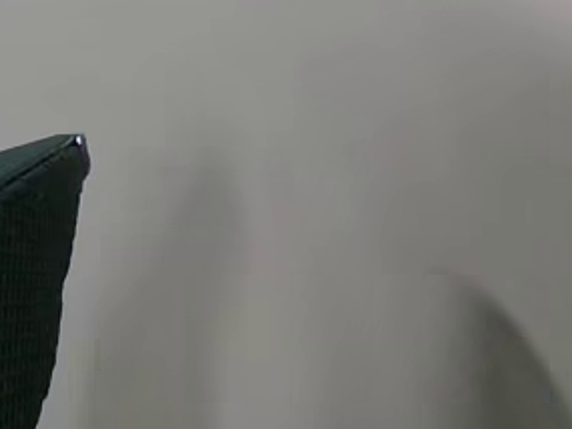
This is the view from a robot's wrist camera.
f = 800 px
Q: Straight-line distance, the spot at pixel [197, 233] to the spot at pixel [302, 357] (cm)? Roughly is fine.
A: Roughly 3cm.
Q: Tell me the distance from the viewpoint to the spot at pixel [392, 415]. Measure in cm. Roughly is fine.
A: Close to 11cm.
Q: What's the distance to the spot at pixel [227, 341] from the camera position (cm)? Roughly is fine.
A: It's 12cm away.
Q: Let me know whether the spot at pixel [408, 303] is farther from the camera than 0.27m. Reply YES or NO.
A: NO
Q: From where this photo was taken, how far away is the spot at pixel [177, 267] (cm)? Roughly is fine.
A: Roughly 12cm.
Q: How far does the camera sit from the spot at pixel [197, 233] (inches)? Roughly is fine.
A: Maybe 5in.
